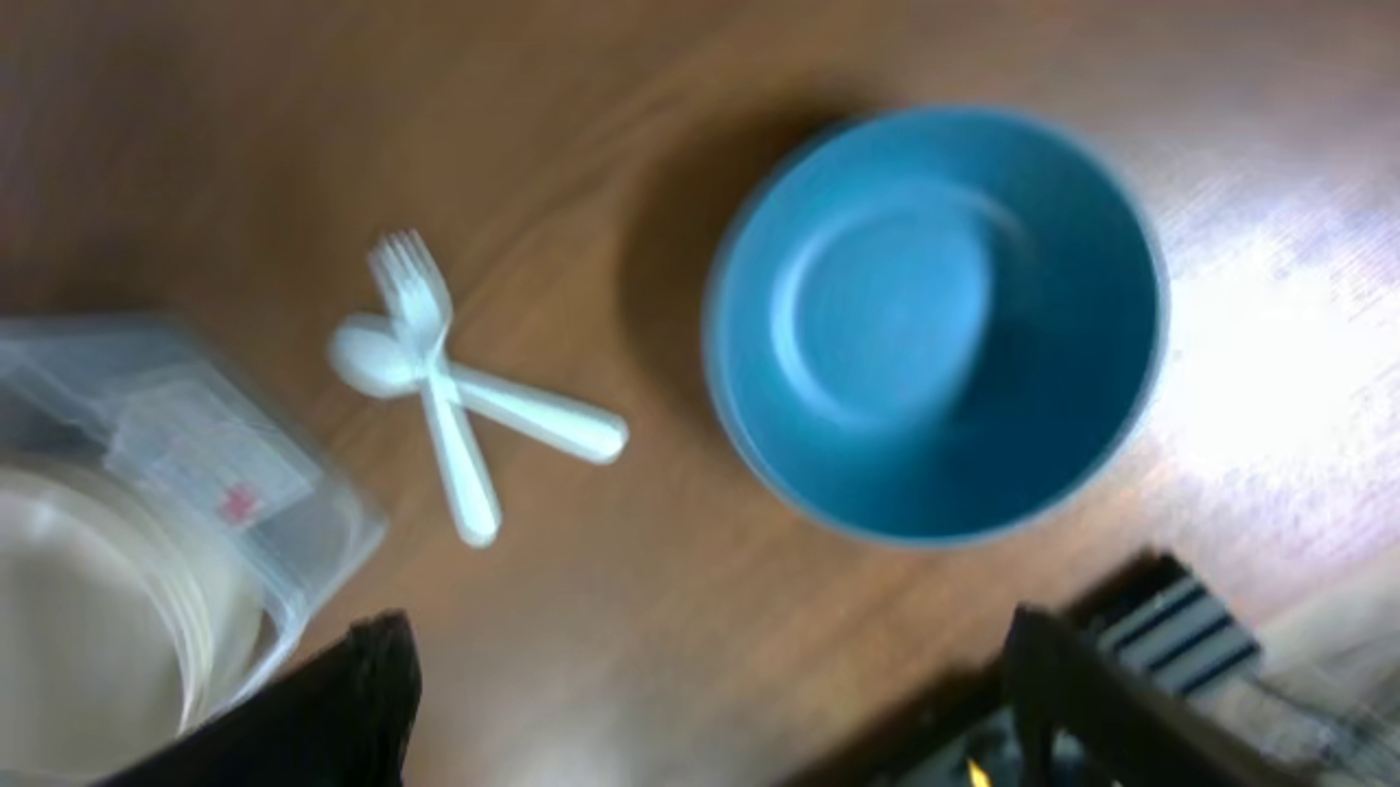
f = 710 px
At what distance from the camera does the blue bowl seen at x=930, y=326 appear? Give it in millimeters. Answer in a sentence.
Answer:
Along the camera's viewing axis, the blue bowl seen at x=930, y=326 is 329 millimeters out.
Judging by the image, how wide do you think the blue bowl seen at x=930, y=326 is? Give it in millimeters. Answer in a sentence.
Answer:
From the image, the width of the blue bowl seen at x=930, y=326 is estimated at 177 millimeters.
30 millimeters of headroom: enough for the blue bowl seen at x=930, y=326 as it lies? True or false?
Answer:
false
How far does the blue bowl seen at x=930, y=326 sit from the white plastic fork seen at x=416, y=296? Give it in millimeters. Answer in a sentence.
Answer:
In the real scene, the white plastic fork seen at x=416, y=296 and the blue bowl seen at x=930, y=326 are separated by 250 millimeters, point to point.
